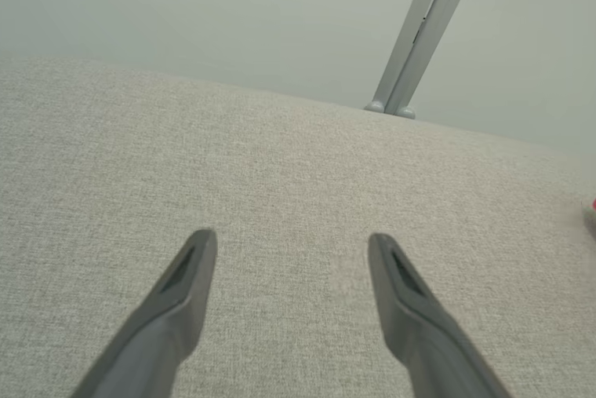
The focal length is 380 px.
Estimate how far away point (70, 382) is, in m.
0.15
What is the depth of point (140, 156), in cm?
25.2
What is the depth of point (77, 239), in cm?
19.8
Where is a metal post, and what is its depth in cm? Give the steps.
Pixel: (422, 31)
Edges: (403, 23), (440, 39)
Apparent size = √((440 − 403)² + (39 − 23)²) = 40 px
Real size ≈ 6.9 cm
Distance = focal length × real size ÷ apparent size = 380 × 6.9 ÷ 40 = 65.5 cm
